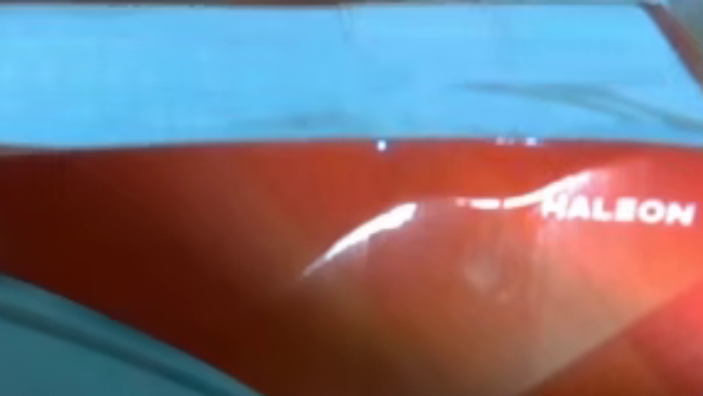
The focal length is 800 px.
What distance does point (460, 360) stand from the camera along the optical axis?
6.3 centimetres

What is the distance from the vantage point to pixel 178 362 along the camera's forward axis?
59mm

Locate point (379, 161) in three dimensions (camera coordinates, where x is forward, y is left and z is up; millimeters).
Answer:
(59, -2, 3)

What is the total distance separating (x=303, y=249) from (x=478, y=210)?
13 millimetres

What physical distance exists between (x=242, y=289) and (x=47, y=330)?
15mm

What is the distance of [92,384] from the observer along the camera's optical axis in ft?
0.191

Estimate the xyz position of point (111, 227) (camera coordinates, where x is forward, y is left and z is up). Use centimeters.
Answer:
(5.6, 1.7, -0.2)

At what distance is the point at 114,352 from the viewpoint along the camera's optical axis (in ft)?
0.190

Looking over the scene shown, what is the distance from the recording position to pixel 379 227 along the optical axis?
6.0 cm

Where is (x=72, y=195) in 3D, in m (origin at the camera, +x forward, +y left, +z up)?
(0.055, 0.020, 0.000)

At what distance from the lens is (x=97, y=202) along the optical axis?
56 mm

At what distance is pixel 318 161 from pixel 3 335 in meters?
0.027

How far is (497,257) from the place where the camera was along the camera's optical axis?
0.204 feet

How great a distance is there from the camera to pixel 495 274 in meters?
0.062

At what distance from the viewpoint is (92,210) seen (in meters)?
0.056
